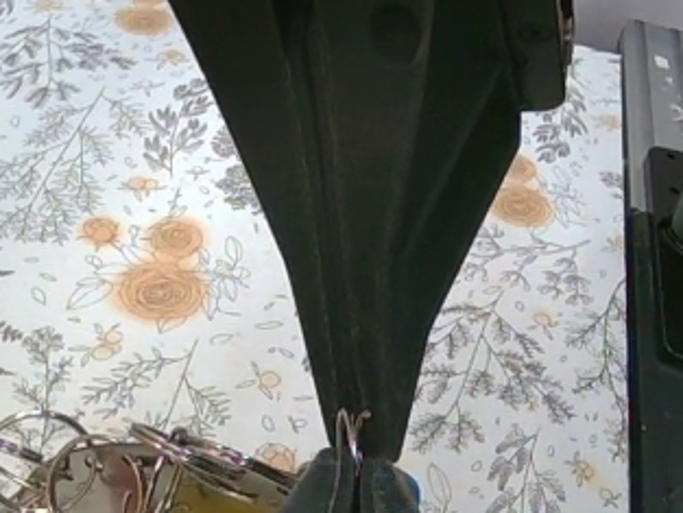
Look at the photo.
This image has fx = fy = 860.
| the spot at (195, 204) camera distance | 19.0 inches |
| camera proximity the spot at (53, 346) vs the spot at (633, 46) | the spot at (53, 346) |
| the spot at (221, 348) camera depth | 15.8 inches |
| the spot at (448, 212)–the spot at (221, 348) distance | 9.5 inches |
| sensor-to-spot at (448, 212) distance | 7.0 inches |
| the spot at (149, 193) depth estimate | 19.1 inches |
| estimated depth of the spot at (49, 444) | 13.7 inches |
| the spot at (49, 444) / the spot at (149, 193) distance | 6.9 inches |
